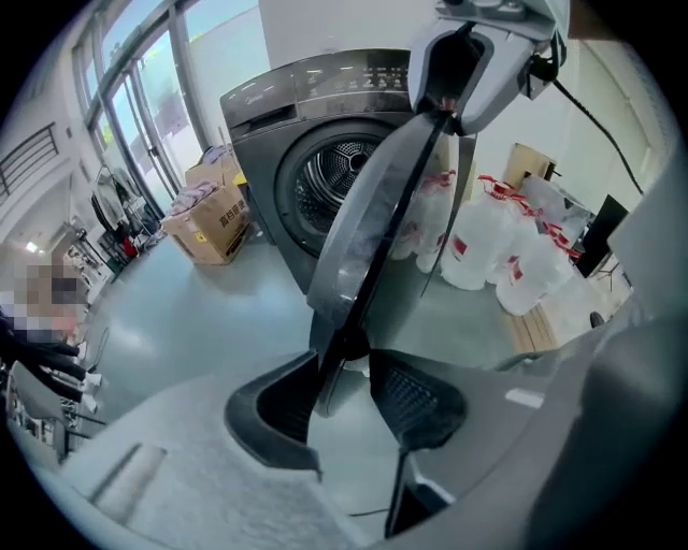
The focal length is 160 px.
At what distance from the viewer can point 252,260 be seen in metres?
1.06

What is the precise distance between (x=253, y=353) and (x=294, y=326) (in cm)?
23.3

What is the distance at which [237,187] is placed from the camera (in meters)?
1.01

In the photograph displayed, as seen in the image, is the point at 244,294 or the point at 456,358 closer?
the point at 456,358

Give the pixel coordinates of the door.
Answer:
(370,226)

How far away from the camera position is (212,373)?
571mm

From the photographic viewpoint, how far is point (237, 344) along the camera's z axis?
0.67m

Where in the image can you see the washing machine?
(313, 117)

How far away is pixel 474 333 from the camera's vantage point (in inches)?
23.40

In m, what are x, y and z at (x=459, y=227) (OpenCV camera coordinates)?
(0.495, -0.196, 0.590)

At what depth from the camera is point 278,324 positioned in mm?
733

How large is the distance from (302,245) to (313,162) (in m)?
0.27

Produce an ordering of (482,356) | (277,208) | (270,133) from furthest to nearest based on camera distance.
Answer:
1. (482,356)
2. (277,208)
3. (270,133)

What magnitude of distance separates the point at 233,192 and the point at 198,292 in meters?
0.77

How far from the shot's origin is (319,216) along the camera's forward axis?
517mm

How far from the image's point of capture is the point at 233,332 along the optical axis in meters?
0.71

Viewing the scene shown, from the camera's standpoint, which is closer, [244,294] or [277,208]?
[277,208]

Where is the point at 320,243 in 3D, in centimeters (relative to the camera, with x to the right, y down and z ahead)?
(-7.9, -10.7, 56.9)

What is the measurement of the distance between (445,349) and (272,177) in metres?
0.87
